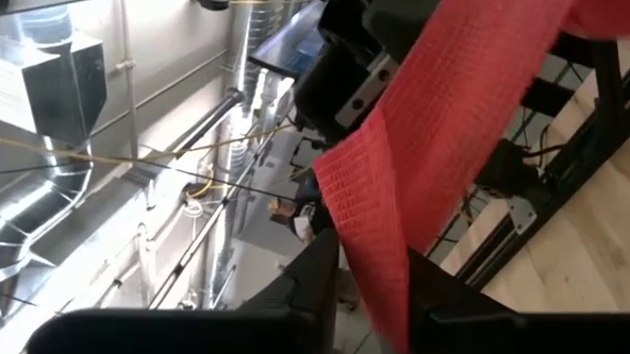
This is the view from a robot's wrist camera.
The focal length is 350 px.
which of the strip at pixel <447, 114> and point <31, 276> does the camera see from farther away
Point <31, 276>.
